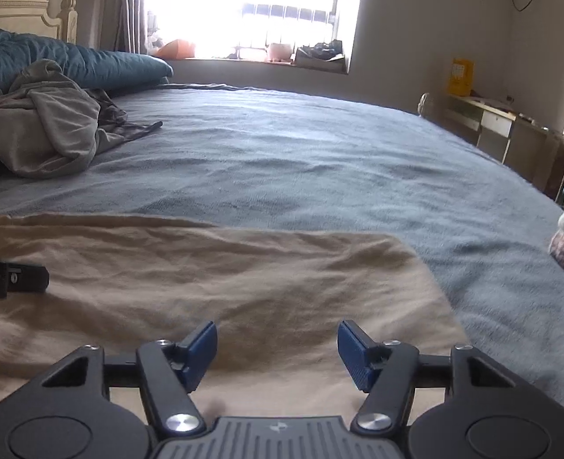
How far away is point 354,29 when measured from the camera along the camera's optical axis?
1.789m

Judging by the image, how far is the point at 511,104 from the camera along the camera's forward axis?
1.641 metres

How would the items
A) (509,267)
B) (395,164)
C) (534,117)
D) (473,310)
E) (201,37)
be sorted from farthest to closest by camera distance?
(201,37) > (534,117) > (395,164) > (509,267) > (473,310)

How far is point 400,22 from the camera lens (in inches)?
67.44

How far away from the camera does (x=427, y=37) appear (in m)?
1.730

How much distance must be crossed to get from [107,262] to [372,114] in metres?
1.080

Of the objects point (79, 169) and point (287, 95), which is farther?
point (287, 95)

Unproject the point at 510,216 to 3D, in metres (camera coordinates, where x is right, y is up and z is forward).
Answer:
(0.363, 0.026, 0.431)

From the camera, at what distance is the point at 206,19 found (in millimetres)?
2153

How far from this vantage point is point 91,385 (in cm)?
5.9

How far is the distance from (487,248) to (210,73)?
211.0 cm

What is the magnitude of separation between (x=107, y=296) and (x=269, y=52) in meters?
2.434

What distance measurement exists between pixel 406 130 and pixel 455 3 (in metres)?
1.608

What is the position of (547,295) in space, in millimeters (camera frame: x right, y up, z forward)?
(272, -62, 250)

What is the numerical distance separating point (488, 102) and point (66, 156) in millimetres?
2043

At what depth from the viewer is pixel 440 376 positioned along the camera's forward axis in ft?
0.252

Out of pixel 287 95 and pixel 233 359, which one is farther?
pixel 287 95

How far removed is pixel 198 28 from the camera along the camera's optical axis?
213.1cm

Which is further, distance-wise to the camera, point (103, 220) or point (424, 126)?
point (424, 126)

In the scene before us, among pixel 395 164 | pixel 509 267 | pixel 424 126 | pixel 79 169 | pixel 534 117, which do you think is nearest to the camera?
pixel 509 267

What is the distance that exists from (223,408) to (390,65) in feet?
7.237

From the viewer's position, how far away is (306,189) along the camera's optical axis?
41.3cm

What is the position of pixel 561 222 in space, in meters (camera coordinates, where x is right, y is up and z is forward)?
(0.358, 0.016, 0.308)
